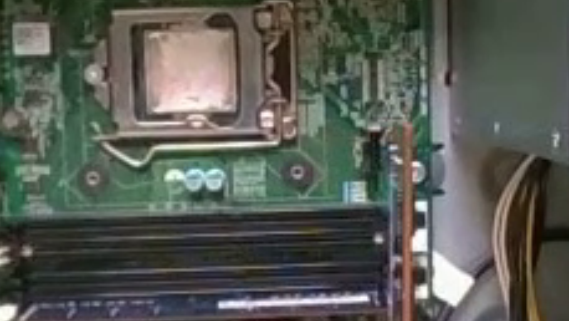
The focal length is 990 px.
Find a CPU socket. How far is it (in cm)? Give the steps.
Pixel: (187, 80)
Opposite edges: (94, 91), (295, 78)
Span in pixels = √((295 - 94)² + (91 - 78)²) = 201 px
Real span ≈ 7.3 cm
Distance = focal length · real span / span in pixels = 990 · 7.3 / 201 = 36.0 cm
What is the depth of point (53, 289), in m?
0.352
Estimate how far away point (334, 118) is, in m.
0.363
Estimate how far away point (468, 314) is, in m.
0.383
